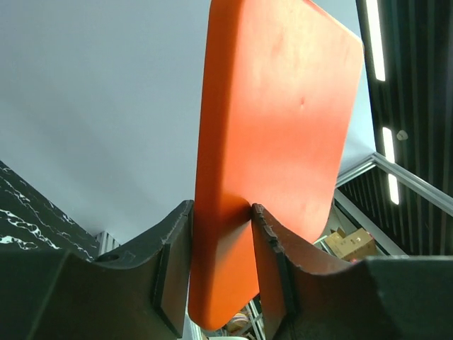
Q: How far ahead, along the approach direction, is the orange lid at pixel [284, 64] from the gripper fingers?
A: 5.2 cm
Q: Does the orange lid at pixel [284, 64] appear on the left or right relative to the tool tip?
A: right
